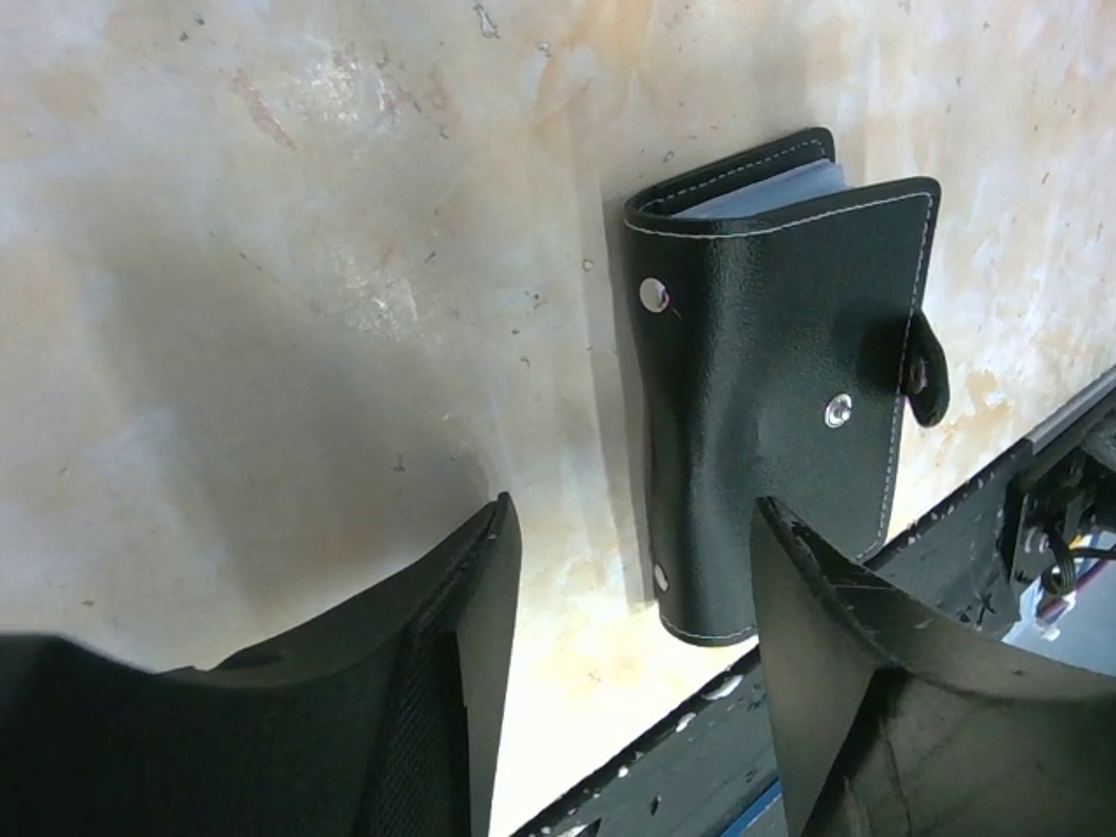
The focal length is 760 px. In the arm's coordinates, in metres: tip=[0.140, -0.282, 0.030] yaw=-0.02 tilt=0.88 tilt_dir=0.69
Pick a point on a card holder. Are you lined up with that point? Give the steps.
Card holder: pixel (787, 347)
Going straight down, the gripper lands at: (570, 484)
Offset right in the picture ≈ 0.038 m
Offset up in the picture ≈ 0.029 m
Picture right, in the arm's axes = (cos(yaw), sin(yaw)) = (cos(-0.02), sin(-0.02)) = (1.000, -0.020)
Picture up, in the arm's axes = (-sin(yaw), cos(yaw)) = (0.020, 1.000)
Move = offset right × picture right + offset up × picture up = 0.038 × (1.000, -0.020) + 0.029 × (0.020, 1.000) = (0.039, 0.028) m
Target = tip + move = (0.140, -0.282) + (0.039, 0.028) = (0.179, -0.254) m
Length of the move = √(0.039² + 0.028²) = 0.048 m
Lined up (within 0.02 m)? 0.048 ≥ 0.02, so no
